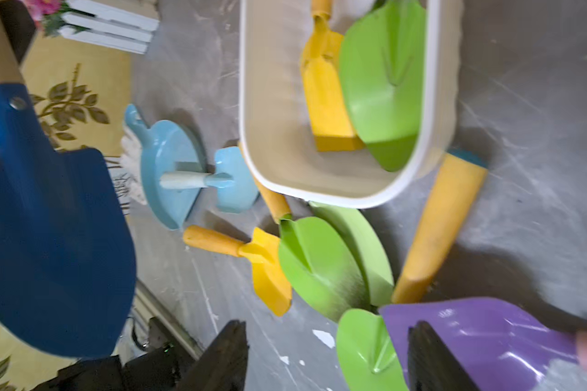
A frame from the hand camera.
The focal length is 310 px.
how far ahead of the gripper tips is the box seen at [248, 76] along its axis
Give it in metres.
About 0.191 metres.
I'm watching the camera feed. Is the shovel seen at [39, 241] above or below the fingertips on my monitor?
Above.
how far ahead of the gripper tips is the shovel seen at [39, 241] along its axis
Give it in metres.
About 0.043 metres.
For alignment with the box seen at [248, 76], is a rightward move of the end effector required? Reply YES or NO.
NO.
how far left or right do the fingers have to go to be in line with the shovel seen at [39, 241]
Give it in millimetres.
Left by 125 millimetres.
